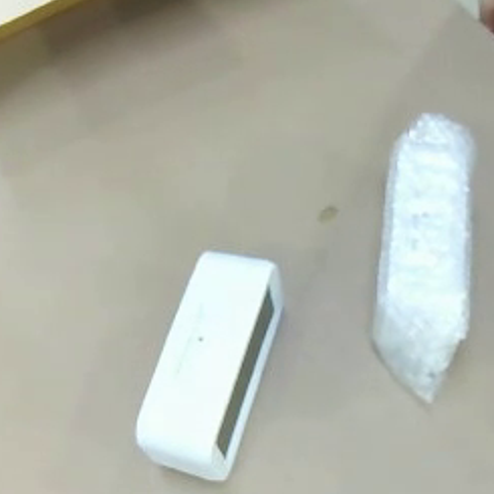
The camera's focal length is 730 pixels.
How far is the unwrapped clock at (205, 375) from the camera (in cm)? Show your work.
Physical size ≈ 13.8 cm
Endpoints: (175, 471), (244, 256)
Size in pixels = √((244 − 175)² + (471 − 256)²) = 226 px
Distance = focal length × physical size / size in pixels = 730 × 13.8 / 226 = 44.6 cm
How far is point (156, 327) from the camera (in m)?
0.51
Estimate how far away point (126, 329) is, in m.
0.51
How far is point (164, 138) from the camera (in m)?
0.59
